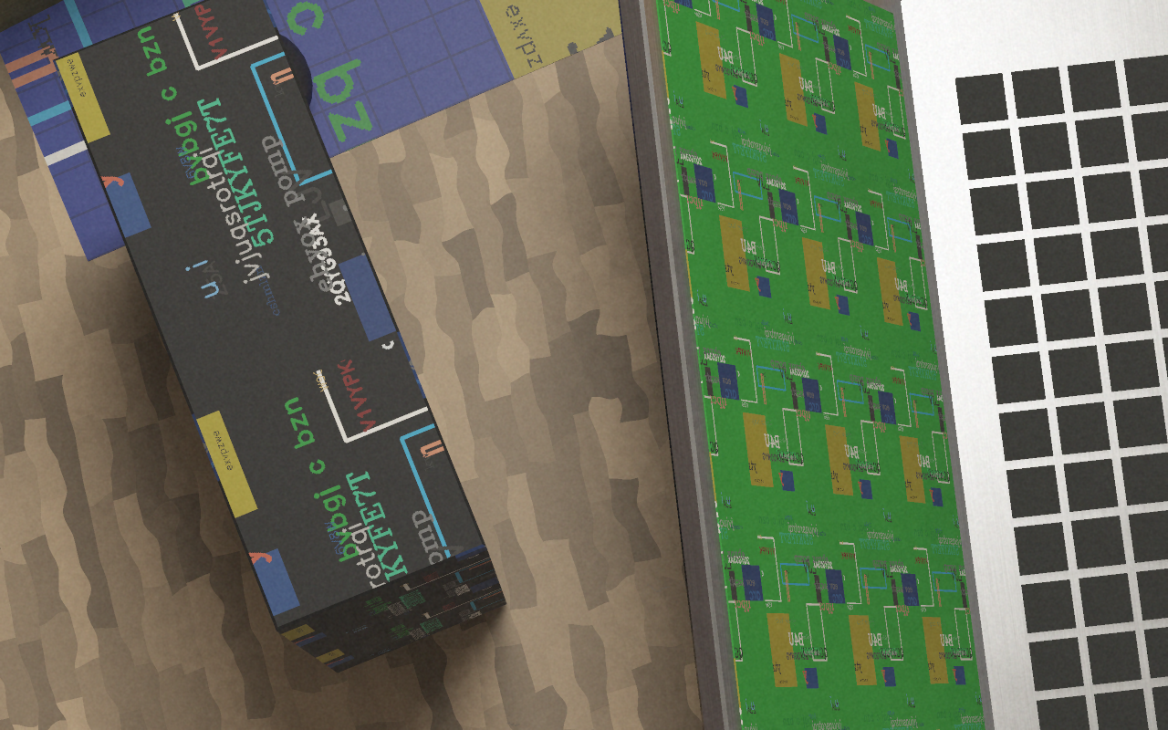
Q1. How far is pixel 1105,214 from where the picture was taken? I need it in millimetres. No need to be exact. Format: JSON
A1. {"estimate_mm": 1098}

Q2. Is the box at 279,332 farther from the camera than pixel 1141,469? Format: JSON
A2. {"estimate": false}

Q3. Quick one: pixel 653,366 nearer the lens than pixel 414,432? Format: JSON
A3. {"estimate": false}

